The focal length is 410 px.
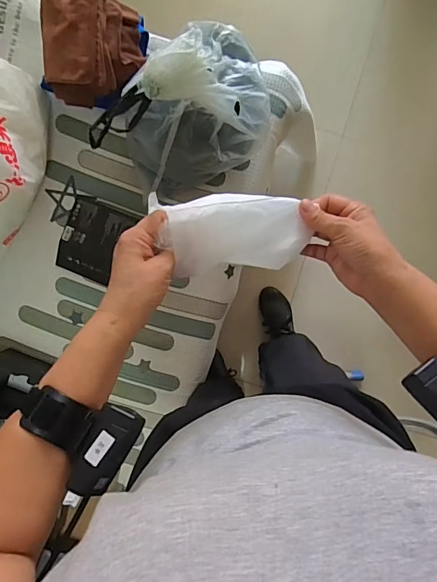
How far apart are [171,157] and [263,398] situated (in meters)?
0.479

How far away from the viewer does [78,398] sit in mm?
333

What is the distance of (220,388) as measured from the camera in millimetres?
1200

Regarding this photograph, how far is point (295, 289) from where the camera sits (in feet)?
4.159

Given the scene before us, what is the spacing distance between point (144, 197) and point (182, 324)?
27.4 cm

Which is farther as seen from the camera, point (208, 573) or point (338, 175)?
point (338, 175)

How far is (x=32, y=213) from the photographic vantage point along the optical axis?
2.789 ft

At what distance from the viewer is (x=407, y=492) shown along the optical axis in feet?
0.743

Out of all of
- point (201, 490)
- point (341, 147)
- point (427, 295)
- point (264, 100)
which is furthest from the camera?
point (341, 147)

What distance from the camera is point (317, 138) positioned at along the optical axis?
117.8cm

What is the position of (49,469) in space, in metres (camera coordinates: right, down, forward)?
(-0.130, 0.137, 0.318)

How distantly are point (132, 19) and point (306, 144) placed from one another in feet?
1.993

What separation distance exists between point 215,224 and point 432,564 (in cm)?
28.7

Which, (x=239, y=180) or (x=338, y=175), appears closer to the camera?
(x=239, y=180)

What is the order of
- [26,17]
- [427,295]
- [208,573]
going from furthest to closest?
[26,17], [427,295], [208,573]

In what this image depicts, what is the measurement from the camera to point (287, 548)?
21.6 cm

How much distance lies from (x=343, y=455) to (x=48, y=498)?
8.74 inches

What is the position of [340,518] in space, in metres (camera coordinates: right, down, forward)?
(0.066, 0.124, 0.224)

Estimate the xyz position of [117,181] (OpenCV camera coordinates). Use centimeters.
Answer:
(-20.8, -22.4, 84.9)

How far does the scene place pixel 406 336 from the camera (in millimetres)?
377

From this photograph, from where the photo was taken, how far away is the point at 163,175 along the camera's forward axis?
79.8cm

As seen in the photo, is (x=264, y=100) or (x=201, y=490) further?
(x=264, y=100)

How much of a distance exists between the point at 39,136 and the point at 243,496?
2.444ft
